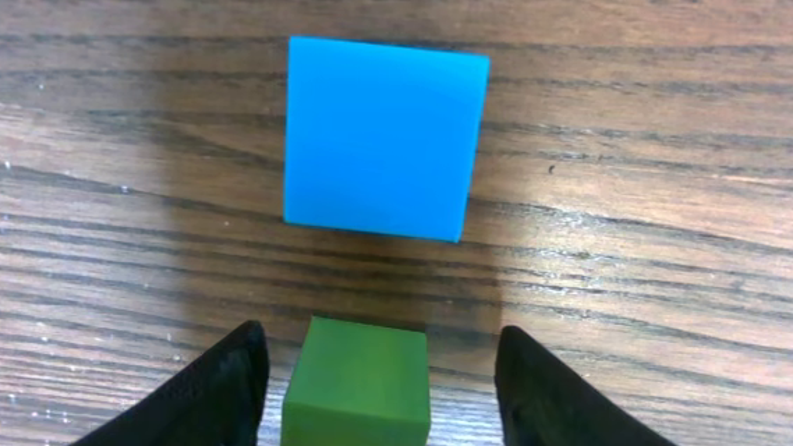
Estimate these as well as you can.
To put the blue cube at pixel [385, 99] at the green cube at pixel [357, 399], which way in the frame must it move? Answer with up or down. Format: JSON
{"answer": "down"}
With the gripper camera view in mind, would the blue cube at pixel [385, 99] be narrower than 4 cm? Format: JSON
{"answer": true}
